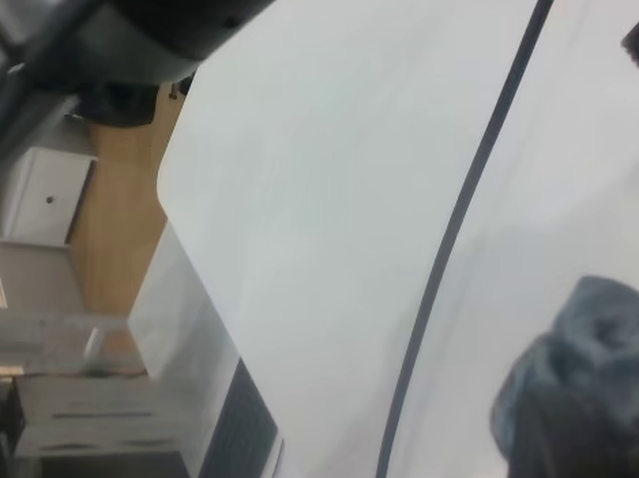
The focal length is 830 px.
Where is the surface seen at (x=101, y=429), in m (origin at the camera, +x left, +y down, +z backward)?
(0.341, 0.299, -1.294)

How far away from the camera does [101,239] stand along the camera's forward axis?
3.267 m

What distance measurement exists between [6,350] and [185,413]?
44.5cm

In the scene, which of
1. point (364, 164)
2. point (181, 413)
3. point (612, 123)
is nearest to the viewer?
point (612, 123)

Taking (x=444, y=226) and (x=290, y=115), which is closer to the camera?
(x=444, y=226)

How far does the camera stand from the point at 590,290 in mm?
401

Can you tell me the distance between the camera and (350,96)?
576 millimetres

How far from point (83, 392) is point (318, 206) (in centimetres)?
90.3

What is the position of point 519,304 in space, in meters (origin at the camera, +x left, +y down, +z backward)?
(-0.102, 0.033, -0.433)

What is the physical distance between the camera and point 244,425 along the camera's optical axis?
127.6cm

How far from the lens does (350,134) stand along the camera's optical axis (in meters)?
0.570

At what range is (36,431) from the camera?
4.025 ft

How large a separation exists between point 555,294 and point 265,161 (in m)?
0.304

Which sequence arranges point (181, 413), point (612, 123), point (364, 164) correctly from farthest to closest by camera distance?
point (181, 413) > point (364, 164) > point (612, 123)

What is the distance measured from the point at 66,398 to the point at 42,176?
7.590 ft

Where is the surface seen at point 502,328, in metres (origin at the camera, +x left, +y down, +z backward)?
(-0.095, 0.047, -0.441)

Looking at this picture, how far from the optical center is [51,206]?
11.652 feet

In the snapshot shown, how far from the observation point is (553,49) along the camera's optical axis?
0.437 meters

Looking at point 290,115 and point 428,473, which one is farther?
point 290,115

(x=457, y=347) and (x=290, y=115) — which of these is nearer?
(x=457, y=347)

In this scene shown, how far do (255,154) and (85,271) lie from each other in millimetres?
2873

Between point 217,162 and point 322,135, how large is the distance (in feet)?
0.523

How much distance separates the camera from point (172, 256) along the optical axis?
5.131 feet
